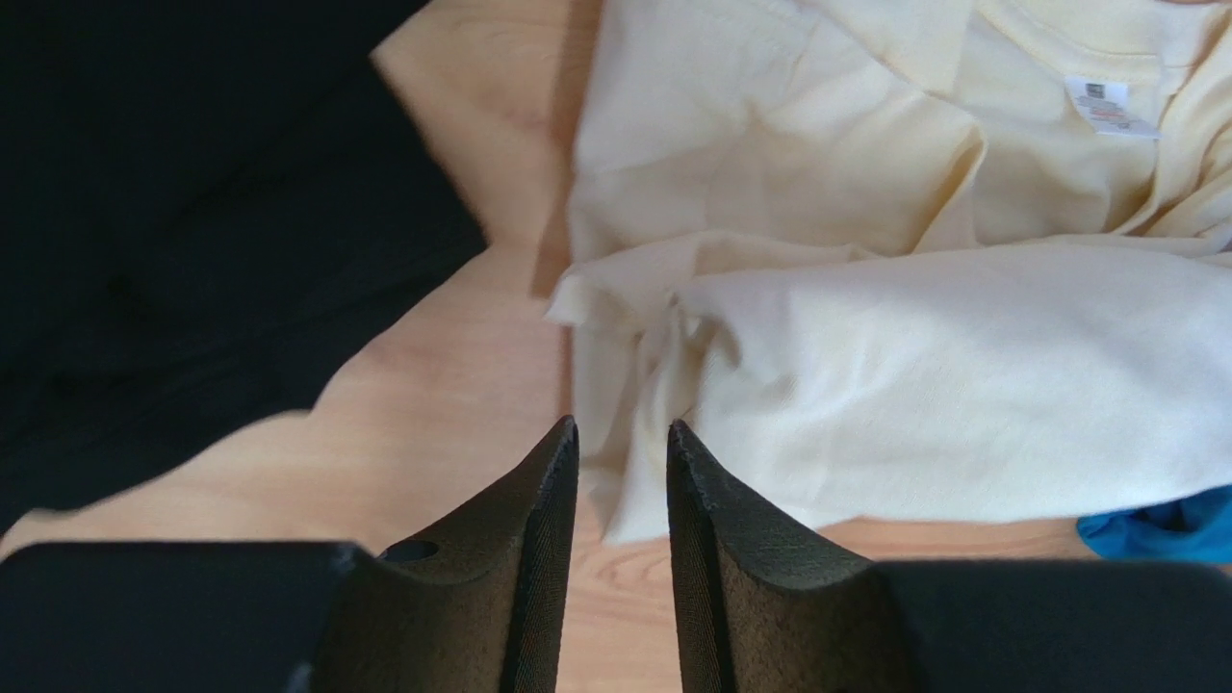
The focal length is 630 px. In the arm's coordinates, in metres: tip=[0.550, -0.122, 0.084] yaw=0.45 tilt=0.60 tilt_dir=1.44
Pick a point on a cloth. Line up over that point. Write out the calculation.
Cloth: at (814, 133)
Spot straight below the gripper: (552, 339)
Error right in the picture ~ 0.087 m
Error up in the picture ~ 0.065 m
Picture right, in the arm's axes = (cos(yaw), sin(yaw)) = (cos(0.45), sin(0.45)) = (0.900, 0.435)
Picture up, in the arm's axes = (-sin(yaw), cos(yaw)) = (-0.435, 0.900)
Move = error right * picture right + error up * picture up = 0.087 * (0.900, 0.435) + 0.065 * (-0.435, 0.900) = (0.050, 0.096) m
New position = tip + move = (0.550, -0.122) + (0.050, 0.096) = (0.600, -0.026) m
Distance to move = sqrt(0.050**2 + 0.096**2) = 0.108 m
Already lined up (within 0.02 m)? 0.108 >= 0.02, so no
